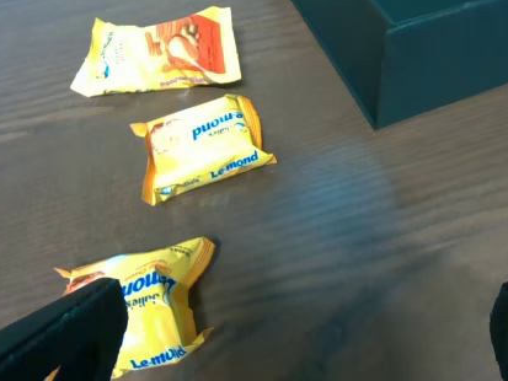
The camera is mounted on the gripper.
In the robot's wrist image, does the tool tip move up or down to aim at the yellow packet at pixel column 175, row 54?
up
From the wrist camera view, is the yellow packet at pixel column 175, row 54 on the gripper's left side? Write 1 for yes and 0 for no.
1
Would moving the gripper 0.08 metres in its pointing direction leave it still before the box at pixel column 443, row 16? Write 1 for yes and 0 for no.
1
Would you say the box at pixel column 443, row 16 is left or right of the gripper?
right
In image space from the wrist cam, does the gripper go up or down toward the box at pixel column 443, row 16?
up
How far in the gripper's pointing direction does the yellow packet at pixel column 175, row 54 lie beyond the fingertips (m)? Leave out the unit.
0.214
